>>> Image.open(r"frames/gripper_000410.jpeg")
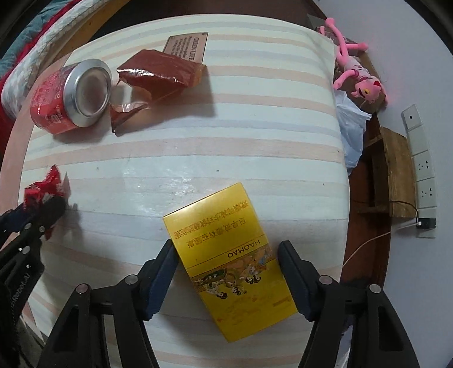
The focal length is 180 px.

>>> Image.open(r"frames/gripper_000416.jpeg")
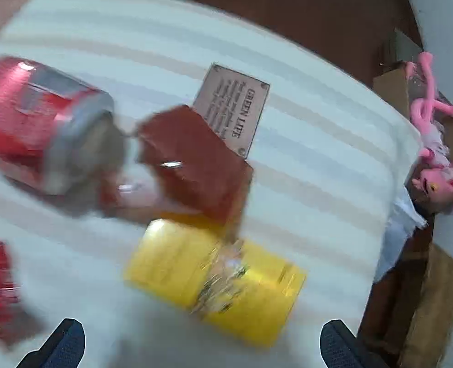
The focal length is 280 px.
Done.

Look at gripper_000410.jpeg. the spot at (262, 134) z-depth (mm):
135
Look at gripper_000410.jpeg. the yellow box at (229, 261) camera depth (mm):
99
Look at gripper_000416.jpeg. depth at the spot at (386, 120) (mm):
246
